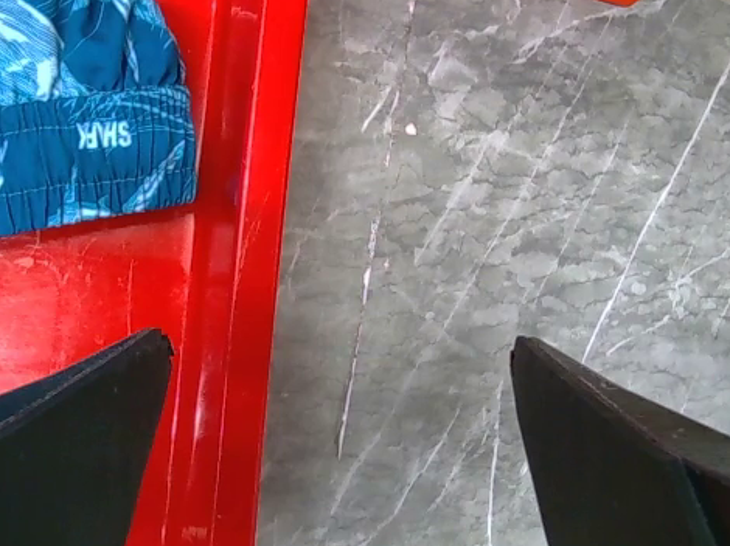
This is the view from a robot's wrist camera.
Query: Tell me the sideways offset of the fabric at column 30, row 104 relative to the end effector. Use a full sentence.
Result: The lateral offset of the fabric at column 30, row 104 from the gripper fingertips is 10.1 cm left.
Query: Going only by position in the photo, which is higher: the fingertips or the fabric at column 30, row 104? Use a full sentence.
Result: In the photo, the fabric at column 30, row 104 appears higher than the fingertips.
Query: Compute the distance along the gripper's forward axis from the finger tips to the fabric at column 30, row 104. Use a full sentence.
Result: Depth-wise, along the approach, the fabric at column 30, row 104 lies in front of the fingers by 8.0 cm.
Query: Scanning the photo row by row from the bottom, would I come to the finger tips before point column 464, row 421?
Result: No.
